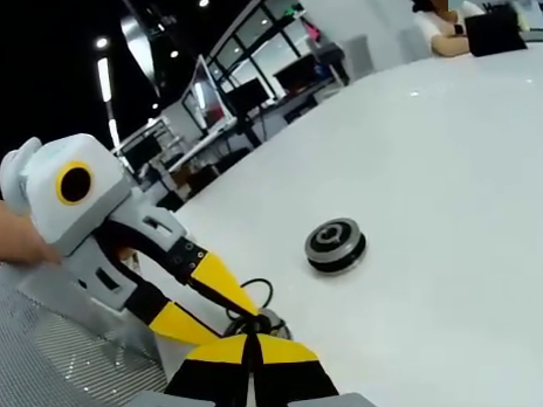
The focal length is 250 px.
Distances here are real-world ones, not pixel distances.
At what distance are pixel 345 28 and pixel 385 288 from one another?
2.504 m

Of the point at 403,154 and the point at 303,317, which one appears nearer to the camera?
the point at 303,317

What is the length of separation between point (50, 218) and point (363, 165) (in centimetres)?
30.6

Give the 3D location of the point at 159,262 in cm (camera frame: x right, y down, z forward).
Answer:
(-7.7, 4.1, 15.6)

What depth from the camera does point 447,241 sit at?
129 millimetres

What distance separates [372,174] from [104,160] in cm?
24.8

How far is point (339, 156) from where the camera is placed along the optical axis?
13.60 inches

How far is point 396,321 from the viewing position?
0.109m

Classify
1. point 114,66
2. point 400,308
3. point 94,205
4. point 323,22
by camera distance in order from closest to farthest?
point 400,308
point 94,205
point 323,22
point 114,66

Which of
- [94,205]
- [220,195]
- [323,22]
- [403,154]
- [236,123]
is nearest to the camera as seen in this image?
[94,205]

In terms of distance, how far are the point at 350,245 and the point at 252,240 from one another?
0.140m

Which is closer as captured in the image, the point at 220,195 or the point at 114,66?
the point at 220,195

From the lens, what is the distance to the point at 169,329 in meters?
0.116

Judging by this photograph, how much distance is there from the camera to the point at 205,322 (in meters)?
0.187

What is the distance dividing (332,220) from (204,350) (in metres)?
0.135

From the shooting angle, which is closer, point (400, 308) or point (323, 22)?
point (400, 308)

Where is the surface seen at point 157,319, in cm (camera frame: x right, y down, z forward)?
(-6.3, 6.6, 11.8)

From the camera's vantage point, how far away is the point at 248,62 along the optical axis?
12.030 ft

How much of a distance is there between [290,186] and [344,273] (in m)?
0.201

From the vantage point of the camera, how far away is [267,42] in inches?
126.52

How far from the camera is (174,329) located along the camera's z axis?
0.383 ft

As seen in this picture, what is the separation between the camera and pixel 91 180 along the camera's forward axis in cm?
12.9

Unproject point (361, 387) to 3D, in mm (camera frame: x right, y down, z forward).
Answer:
(44, 85, 87)
